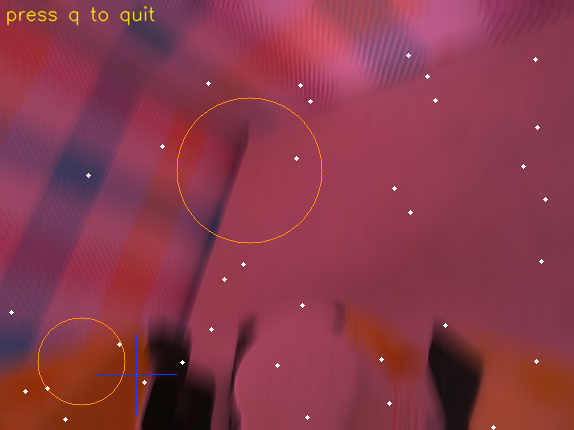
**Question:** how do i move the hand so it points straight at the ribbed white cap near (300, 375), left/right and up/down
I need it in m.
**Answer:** right: 0.003 metres, down: 0.010 metres

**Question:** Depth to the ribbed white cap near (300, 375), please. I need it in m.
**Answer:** 0.097 metres

